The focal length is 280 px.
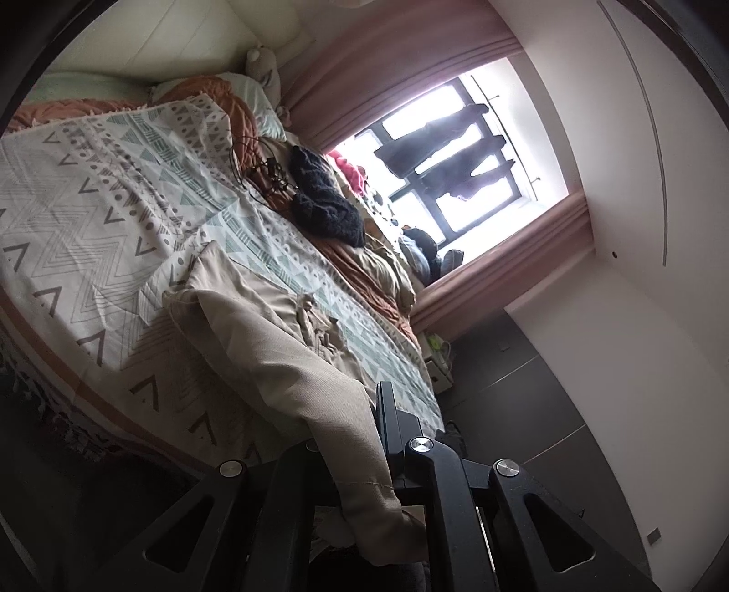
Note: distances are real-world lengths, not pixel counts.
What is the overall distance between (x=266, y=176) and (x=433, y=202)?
2.175 m

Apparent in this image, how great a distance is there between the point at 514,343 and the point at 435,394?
79.3cm

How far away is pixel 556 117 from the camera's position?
1332 mm

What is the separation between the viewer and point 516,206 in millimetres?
2677

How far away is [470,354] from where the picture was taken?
229.5cm

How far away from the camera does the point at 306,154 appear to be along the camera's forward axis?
1191 millimetres

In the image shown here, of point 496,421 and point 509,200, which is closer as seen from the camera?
point 496,421

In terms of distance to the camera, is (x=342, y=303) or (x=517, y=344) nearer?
(x=342, y=303)

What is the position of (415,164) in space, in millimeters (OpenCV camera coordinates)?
(409, -1234, 1995)

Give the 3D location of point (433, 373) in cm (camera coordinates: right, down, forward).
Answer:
(52.5, 42.9, 209.0)

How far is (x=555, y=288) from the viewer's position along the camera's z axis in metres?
2.171

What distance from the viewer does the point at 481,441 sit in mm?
1753

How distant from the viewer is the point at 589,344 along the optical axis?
5.451ft

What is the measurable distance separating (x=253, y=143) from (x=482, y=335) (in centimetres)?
225.2

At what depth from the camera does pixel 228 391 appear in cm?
34.8

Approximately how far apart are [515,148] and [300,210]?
227.9 centimetres

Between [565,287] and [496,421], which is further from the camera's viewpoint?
[565,287]

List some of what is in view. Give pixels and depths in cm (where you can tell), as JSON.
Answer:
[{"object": "black knitted garment", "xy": [324, 201], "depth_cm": 115.9}, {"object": "bright window", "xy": [456, 150]}, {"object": "large beige garment", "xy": [274, 346]}, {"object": "patterned cover", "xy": [91, 219]}]
